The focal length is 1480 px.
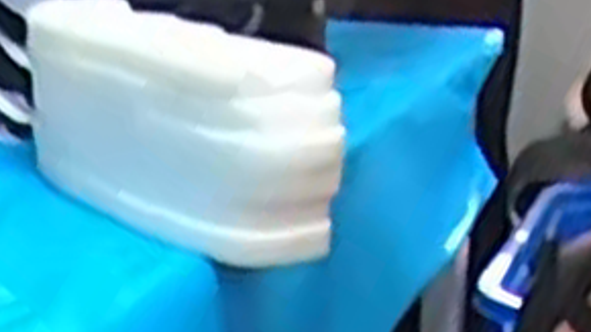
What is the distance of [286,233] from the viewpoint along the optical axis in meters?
0.81

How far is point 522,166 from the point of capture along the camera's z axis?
6.238ft

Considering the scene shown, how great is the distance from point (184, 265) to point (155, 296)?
4.5cm

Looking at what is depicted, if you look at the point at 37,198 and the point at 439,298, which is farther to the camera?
the point at 439,298

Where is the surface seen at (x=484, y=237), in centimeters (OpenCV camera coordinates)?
(19.8, 7.5, 159.1)

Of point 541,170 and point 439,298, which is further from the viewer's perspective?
point 541,170

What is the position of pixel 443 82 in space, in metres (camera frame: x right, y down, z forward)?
(0.133, -0.076, 1.367)

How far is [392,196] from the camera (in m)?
1.27

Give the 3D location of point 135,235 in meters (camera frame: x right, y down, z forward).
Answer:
(-0.088, 0.038, 0.816)

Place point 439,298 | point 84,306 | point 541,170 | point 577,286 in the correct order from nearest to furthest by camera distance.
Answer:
point 84,306, point 577,286, point 439,298, point 541,170

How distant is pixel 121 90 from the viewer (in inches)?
32.76

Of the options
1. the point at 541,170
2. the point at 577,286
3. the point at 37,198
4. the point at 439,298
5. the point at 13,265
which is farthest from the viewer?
the point at 541,170

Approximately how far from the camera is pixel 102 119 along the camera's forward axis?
33.75 inches

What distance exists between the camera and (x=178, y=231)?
2.678ft

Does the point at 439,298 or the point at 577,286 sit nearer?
the point at 577,286

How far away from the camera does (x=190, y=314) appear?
31.12 inches

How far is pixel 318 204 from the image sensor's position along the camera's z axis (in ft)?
2.66

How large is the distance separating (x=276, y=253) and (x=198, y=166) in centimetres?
6.4

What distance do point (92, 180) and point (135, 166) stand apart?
0.05 m

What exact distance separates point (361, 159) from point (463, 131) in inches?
9.32

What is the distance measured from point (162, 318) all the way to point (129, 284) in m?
0.04

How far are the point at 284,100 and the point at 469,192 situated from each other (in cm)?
68.5

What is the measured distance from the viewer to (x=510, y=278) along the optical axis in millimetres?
1553
